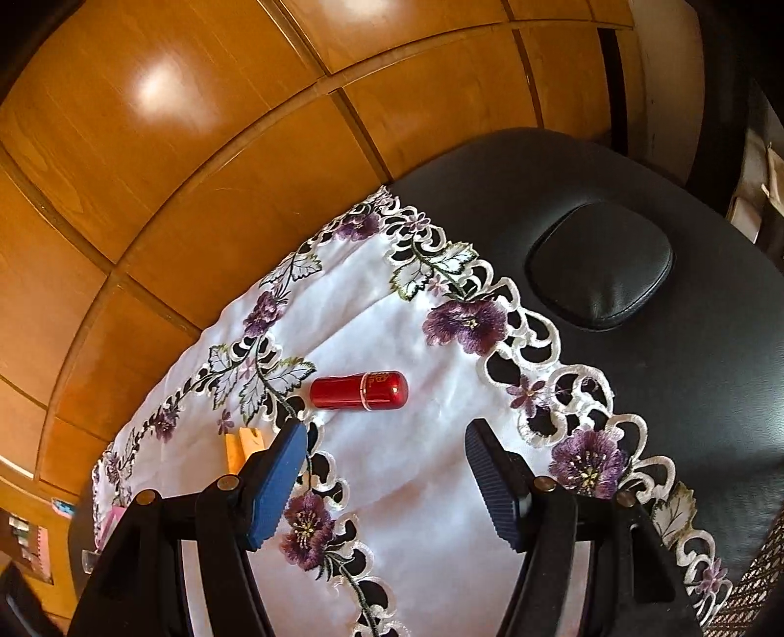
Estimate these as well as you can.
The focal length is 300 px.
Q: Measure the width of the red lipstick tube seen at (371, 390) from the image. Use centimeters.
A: 2.3 centimeters
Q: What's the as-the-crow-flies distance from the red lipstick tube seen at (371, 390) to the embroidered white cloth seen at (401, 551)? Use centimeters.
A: 10.7 centimeters
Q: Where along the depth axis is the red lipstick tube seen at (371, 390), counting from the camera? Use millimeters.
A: 194 millimeters
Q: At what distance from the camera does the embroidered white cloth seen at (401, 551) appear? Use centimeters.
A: 15.1 centimeters
